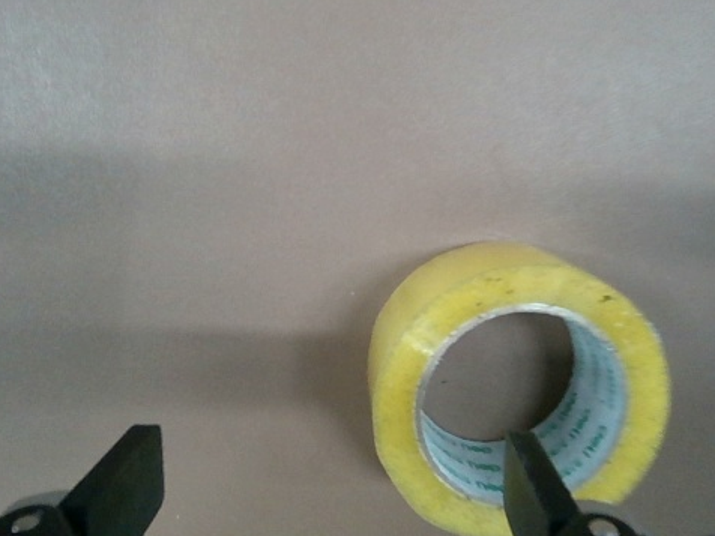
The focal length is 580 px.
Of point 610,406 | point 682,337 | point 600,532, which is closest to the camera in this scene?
point 600,532

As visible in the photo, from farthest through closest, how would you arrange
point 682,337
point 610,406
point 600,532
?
point 682,337 → point 610,406 → point 600,532

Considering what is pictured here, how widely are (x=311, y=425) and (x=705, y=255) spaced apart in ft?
0.618

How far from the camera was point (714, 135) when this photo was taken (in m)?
0.239

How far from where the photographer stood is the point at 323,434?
0.263 meters

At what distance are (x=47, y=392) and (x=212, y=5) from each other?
0.179 metres

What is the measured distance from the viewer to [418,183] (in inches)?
9.48

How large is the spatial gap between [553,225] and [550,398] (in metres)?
0.079

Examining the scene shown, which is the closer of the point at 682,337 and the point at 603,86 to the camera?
the point at 603,86

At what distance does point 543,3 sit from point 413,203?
9.5 cm

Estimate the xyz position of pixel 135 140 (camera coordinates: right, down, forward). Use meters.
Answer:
(-0.090, -0.052, 0.236)

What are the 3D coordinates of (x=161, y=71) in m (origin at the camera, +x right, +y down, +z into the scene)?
(-0.078, -0.079, 0.230)

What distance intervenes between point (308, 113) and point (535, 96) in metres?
0.093

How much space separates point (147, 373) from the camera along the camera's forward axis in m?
0.256

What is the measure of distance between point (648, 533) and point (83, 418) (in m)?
0.266

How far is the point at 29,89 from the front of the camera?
231mm

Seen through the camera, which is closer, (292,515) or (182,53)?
(182,53)

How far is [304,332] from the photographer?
0.831 ft

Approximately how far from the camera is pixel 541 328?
0.255 metres

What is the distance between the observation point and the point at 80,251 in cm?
24.5

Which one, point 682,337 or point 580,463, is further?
point 682,337

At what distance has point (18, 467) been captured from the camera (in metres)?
0.264

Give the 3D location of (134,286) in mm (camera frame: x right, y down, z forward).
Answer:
(-94, 7, 248)
